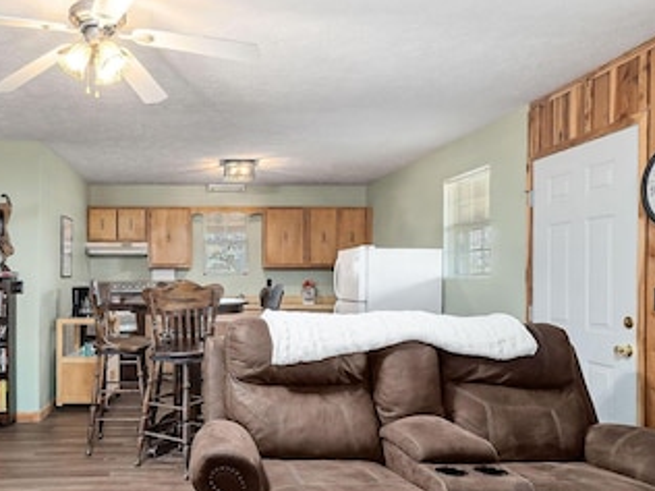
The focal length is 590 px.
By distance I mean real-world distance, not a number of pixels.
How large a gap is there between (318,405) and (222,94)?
2047 millimetres

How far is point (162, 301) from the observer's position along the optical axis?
3.73m

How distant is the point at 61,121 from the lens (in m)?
4.09

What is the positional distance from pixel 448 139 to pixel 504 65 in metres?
1.79

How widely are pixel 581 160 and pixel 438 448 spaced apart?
6.88ft

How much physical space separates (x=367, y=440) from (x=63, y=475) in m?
1.97

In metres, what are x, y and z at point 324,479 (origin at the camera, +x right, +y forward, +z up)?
(-0.03, 2.24, -0.88)

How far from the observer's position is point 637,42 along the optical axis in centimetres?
328

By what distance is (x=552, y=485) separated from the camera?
2.30m

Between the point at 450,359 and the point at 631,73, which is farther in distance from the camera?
the point at 631,73

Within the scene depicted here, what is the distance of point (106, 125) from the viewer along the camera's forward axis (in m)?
4.25

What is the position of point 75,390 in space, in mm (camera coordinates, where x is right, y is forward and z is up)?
(-2298, 5023, -1324)

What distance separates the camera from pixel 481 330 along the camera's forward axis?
2.90 meters

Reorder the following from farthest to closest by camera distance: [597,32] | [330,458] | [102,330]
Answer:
[102,330] > [597,32] > [330,458]

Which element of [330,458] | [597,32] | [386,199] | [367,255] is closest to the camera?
[330,458]

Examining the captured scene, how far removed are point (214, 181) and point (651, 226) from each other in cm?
467

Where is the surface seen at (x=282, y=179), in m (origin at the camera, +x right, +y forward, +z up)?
(-0.57, 6.91, 0.76)

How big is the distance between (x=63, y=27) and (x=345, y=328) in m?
1.71

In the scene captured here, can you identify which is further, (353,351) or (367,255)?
(367,255)

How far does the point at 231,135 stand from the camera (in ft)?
15.6

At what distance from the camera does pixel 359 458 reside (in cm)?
258

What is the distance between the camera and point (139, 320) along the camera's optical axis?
6.14 meters
